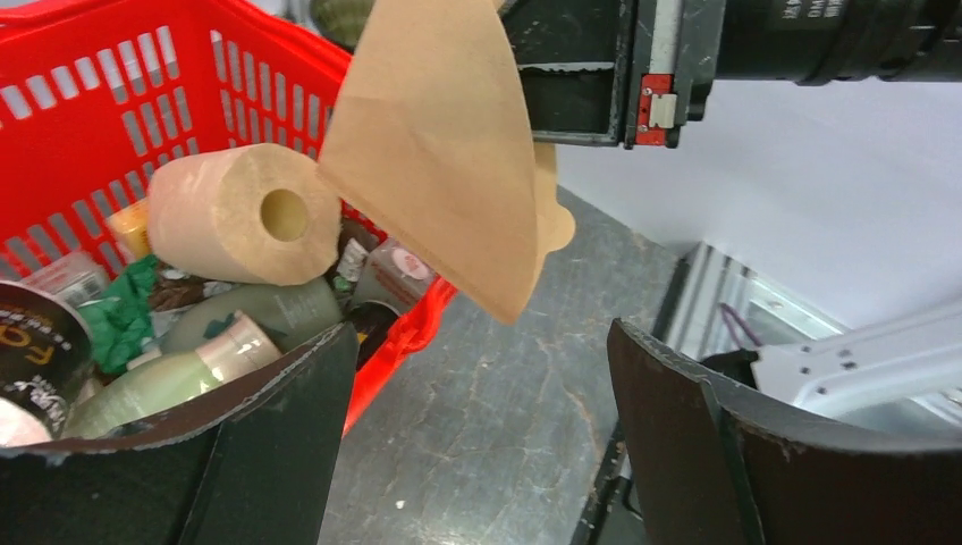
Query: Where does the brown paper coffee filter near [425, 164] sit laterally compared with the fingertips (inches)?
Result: My estimate is 0.8 in left.
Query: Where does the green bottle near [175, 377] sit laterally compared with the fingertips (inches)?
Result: My estimate is 8.4 in left.
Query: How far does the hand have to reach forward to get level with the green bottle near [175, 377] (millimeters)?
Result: 78 mm in the pointing direction.
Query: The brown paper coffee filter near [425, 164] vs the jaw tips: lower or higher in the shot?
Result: The brown paper coffee filter near [425, 164] is higher in the shot.
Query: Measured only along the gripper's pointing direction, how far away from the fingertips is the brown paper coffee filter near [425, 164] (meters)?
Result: 0.067 m in the pointing direction.
